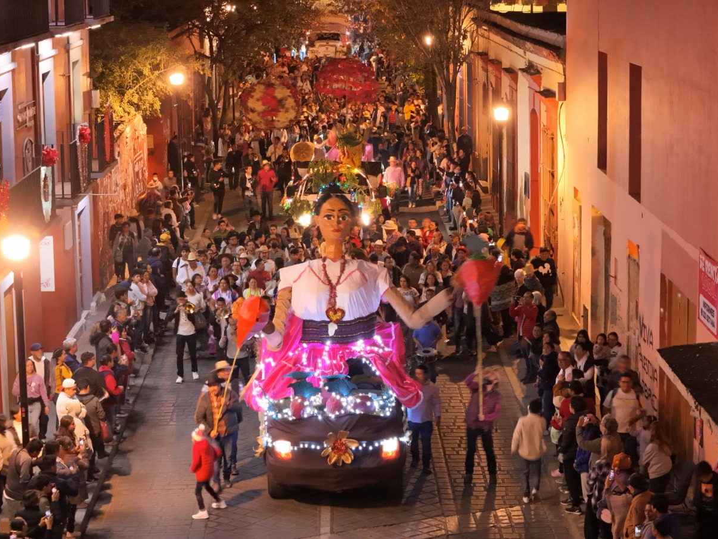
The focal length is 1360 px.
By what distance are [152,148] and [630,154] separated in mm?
22223

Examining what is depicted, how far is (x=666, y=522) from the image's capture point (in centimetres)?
1227

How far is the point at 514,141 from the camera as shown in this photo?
35409 millimetres

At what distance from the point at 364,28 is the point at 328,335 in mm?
53301

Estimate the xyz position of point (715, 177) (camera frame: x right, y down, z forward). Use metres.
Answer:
(4.08, -1.05, 15.72)

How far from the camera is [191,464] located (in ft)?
57.4

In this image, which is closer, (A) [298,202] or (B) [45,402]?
(B) [45,402]

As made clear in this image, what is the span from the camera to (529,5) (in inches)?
1507

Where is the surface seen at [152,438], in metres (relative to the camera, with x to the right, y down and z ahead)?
(-3.02, 2.46, 19.84)

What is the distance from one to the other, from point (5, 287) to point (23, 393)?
166 inches

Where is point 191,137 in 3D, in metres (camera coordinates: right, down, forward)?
(-6.00, -4.73, 48.82)

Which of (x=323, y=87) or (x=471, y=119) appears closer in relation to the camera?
(x=323, y=87)

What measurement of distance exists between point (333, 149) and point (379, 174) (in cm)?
391

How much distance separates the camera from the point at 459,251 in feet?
81.9

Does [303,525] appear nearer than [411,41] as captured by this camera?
Yes

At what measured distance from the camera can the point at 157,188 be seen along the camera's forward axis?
107 feet

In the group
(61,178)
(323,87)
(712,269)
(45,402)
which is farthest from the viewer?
(323,87)

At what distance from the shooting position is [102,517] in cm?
1675

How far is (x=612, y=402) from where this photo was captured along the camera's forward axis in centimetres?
1663

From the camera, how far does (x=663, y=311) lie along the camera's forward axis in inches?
731

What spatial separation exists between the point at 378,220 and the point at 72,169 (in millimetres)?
7215

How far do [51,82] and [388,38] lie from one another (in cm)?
2282

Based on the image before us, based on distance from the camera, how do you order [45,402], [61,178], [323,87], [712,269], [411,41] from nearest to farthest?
[712,269], [45,402], [61,178], [323,87], [411,41]
